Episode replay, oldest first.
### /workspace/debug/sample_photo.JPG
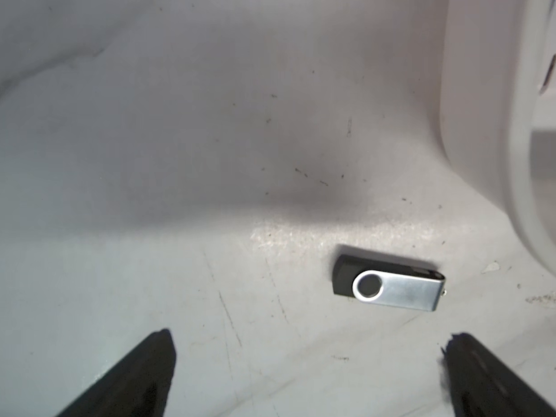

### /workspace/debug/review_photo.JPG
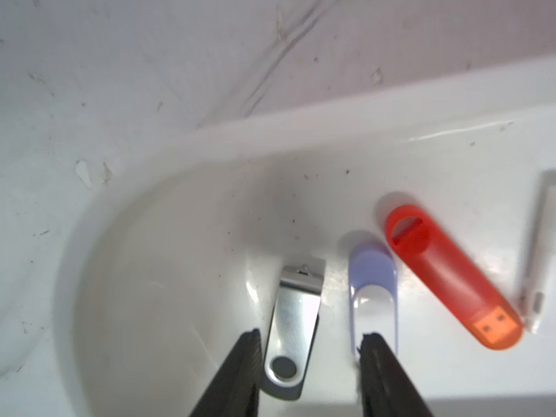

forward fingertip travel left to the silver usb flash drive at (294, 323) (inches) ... 0.9
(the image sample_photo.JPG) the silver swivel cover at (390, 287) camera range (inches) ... 5.7
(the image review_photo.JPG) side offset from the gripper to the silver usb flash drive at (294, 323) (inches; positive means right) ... -0.4
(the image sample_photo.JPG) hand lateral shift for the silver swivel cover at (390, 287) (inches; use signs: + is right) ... +1.4
